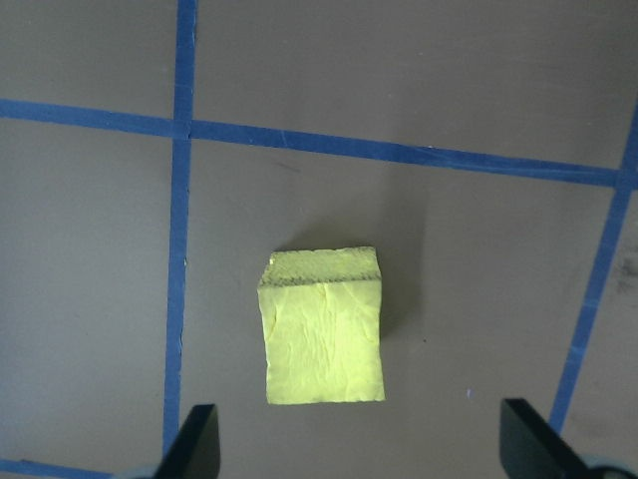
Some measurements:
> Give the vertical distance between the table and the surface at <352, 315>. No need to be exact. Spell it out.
six centimetres
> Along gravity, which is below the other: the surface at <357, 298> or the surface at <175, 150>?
the surface at <175, 150>
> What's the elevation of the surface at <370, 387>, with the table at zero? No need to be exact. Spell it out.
six centimetres
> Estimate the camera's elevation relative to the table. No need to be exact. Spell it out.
twenty-five centimetres
